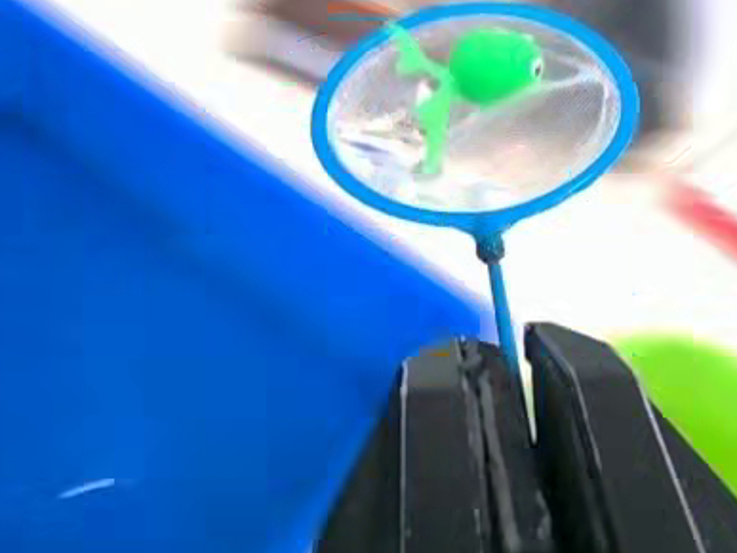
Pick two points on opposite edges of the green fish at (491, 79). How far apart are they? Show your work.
Actual size ≈ 2.8 cm
Endpoints: (429, 96), (542, 67)
Size in pixels = √((542 - 429)² + (96 - 67)²) = 117 px
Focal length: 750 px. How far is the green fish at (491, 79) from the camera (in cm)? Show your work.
Distance = focal length × actual size / size in pixels = 750 × 2.8 / 117 = 17.9 cm
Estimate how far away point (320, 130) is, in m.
0.178
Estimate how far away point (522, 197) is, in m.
0.161
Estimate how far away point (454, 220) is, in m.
0.162
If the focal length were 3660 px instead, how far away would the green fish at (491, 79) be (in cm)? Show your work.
Distance = focal length × actual size / size in pixels = 3660 × 2.8 / 117 = 87.6 cm
